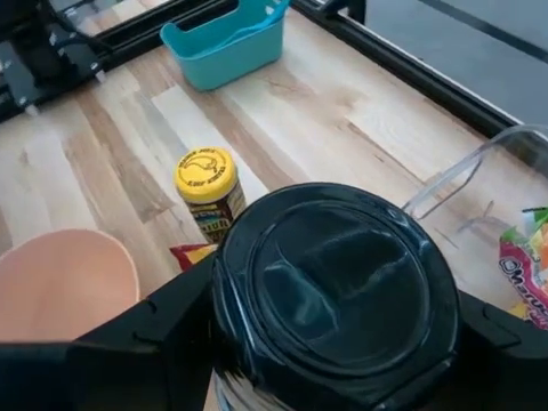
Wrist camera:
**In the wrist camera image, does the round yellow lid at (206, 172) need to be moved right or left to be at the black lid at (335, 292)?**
right

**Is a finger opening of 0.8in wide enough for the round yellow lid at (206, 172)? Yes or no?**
no

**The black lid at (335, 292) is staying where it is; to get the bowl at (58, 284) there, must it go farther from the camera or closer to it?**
closer

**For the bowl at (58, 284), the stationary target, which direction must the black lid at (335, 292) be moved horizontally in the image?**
left

